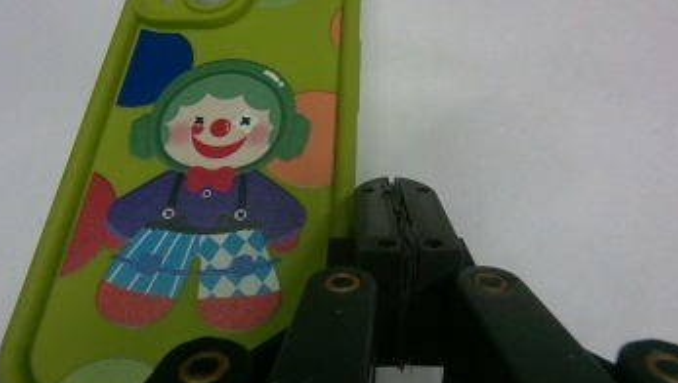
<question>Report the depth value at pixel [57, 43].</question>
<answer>It's roughly 5.9 inches from the lens.</answer>
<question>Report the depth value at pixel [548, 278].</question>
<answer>It's roughly 4.2 inches from the lens.</answer>
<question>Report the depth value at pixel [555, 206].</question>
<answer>It's roughly 4.5 inches from the lens.</answer>
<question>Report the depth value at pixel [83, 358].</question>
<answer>It's roughly 3.6 inches from the lens.</answer>
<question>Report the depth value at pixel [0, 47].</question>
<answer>It's roughly 5.9 inches from the lens.</answer>
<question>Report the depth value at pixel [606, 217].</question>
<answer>It's roughly 4.4 inches from the lens.</answer>
